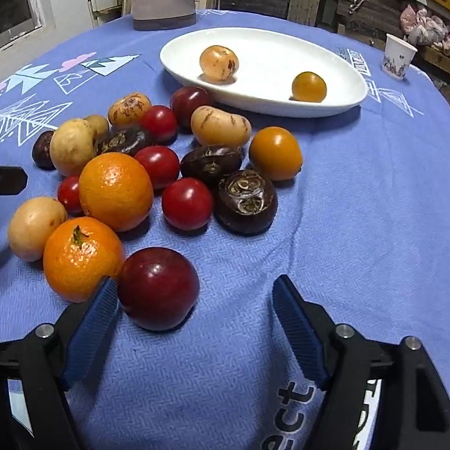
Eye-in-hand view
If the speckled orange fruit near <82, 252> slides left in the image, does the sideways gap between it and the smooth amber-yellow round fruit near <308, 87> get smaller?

no

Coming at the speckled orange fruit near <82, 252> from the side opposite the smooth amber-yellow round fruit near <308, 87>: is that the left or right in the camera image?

left

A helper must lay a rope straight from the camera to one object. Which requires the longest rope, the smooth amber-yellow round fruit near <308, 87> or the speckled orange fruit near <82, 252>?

the smooth amber-yellow round fruit

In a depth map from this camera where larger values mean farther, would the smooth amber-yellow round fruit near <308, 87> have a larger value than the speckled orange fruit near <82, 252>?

yes

